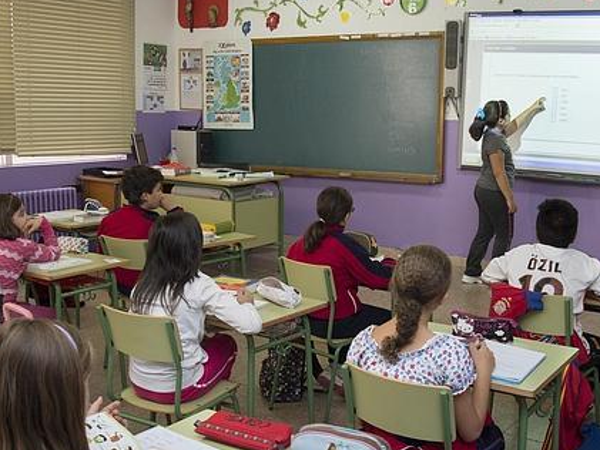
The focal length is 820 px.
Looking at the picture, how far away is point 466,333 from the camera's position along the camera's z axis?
2776 mm

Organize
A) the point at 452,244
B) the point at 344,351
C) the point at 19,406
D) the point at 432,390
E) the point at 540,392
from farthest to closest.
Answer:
the point at 452,244 > the point at 344,351 > the point at 540,392 > the point at 432,390 > the point at 19,406

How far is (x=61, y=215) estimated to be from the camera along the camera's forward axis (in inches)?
223

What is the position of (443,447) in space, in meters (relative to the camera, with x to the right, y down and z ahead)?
(0.40, 0.63, 2.33)

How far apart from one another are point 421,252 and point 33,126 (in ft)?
18.8

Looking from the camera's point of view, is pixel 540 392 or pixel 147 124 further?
pixel 147 124

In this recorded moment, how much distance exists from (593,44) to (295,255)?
11.8 ft

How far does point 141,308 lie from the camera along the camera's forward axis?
2.97m

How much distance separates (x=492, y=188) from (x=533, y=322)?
3226 millimetres

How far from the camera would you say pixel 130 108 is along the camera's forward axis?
26.9 feet

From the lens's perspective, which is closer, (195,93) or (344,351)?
(344,351)

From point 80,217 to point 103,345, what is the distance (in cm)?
99

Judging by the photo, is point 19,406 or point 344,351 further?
point 344,351

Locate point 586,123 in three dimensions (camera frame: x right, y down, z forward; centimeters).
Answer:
(221, -79, 649)

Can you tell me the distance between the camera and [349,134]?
7.68 m

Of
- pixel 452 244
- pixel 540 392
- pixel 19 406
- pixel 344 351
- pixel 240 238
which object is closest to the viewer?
pixel 19 406

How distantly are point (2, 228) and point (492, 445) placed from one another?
2.54 metres

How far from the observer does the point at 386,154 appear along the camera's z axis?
751 cm

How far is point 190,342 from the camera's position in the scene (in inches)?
118

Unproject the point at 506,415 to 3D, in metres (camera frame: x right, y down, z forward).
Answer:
(1.00, 0.93, 4.05)

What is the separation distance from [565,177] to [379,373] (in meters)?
4.69

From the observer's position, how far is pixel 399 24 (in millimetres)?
7295

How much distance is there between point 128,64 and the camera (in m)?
8.14
